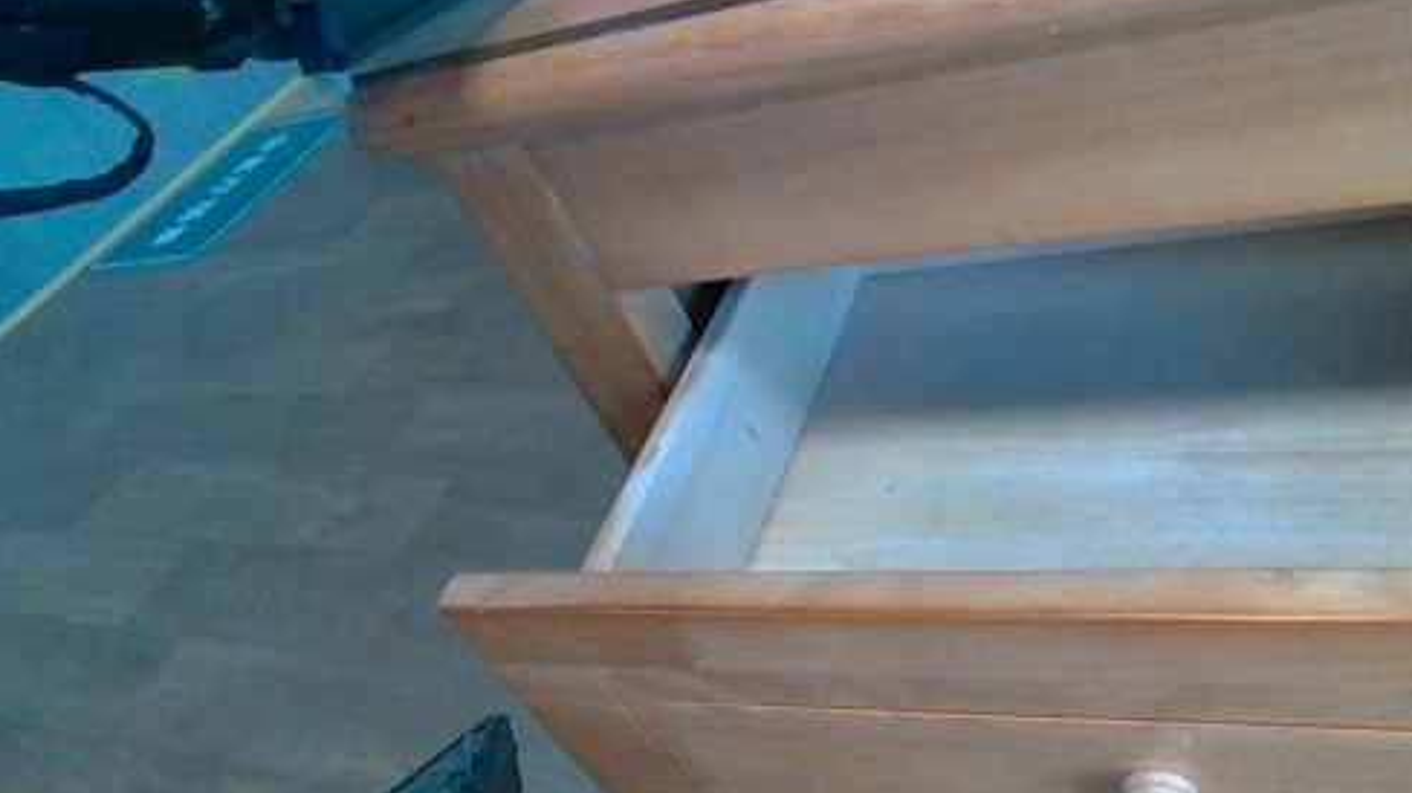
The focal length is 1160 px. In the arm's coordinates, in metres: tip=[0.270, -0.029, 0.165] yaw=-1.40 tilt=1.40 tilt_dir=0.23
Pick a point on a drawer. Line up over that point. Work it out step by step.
Drawer: pixel (1109, 707)
Going straight down, the gripper lands: below the image
Offset right in the image ≈ 0.003 m
Offset up in the image ≈ 0.107 m
Image right, in the arm's axes = (cos(yaw), sin(yaw)) = (cos(-1.40), sin(-1.40)) = (0.170, -0.985)
Image up, in the arm's axes = (-sin(yaw), cos(yaw)) = (0.985, 0.170)
Move = offset right × image right + offset up × image up = 0.003 × (0.170, -0.985) + 0.107 × (0.985, 0.170) = (0.106, 0.015) m
Target = tip + move = (0.270, -0.029) + (0.106, 0.015) = (0.376, -0.014) m
Distance to move = √(0.106² + 0.015²) = 0.107 m
Lined up before the move (within 0.02 m)? 0.107 ≥ 0.02, so no
